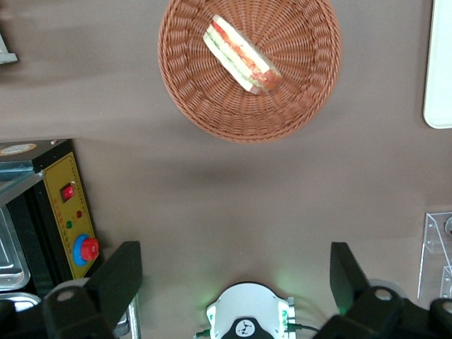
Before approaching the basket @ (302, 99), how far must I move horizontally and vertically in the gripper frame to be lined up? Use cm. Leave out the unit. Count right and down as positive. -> 8.4, -6.2
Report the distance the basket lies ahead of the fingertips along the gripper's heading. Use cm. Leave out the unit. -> 42.1
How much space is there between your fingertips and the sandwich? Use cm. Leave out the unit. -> 35.8
